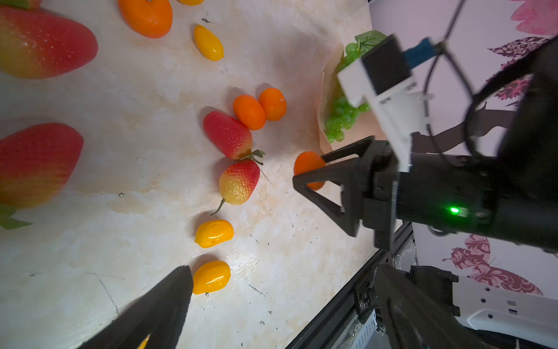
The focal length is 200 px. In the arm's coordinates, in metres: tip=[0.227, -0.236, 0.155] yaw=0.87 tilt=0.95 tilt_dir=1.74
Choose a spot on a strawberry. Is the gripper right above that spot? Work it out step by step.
Strawberry: at (239, 178)
Where the gripper would land: (187, 243)
Error right in the image ≈ 0.036 m
Error up in the image ≈ 0.061 m
Image right, in the arm's axes = (cos(yaw), sin(yaw)) = (cos(0.87), sin(0.87)) = (0.645, 0.764)
Image up, in the arm's axes = (-sin(yaw), cos(yaw)) = (-0.764, 0.645)
Move = error right × image right + error up × image up = 0.036 × (0.645, 0.764) + 0.061 × (-0.764, 0.645) = (-0.023, 0.067) m
Target = tip + move = (0.227, -0.236) + (-0.023, 0.067) = (0.204, -0.169) m
Length of the move = √((-0.023)² + 0.067²) = 0.071 m
Lined up (within 0.02 m)? 0.071 ≥ 0.02, so no
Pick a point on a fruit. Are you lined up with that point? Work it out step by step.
Fruit: at (148, 15)
Where the gripper would land: (187, 243)
Error right in the image ≈ -0.060 m
Error up in the image ≈ 0.187 m
Image right, in the arm's axes = (cos(yaw), sin(yaw)) = (cos(0.87), sin(0.87)) = (0.645, 0.764)
Image up, in the arm's axes = (-sin(yaw), cos(yaw)) = (-0.764, 0.645)
Move = error right × image right + error up × image up = -0.060 × (0.645, 0.764) + 0.187 × (-0.764, 0.645) = (-0.182, 0.075) m
Target = tip + move = (0.227, -0.236) + (-0.182, 0.075) = (0.045, -0.161) m
Length of the move = √((-0.182)² + 0.075²) = 0.197 m
Lined up (within 0.02 m)? 0.197 ≥ 0.02, so no
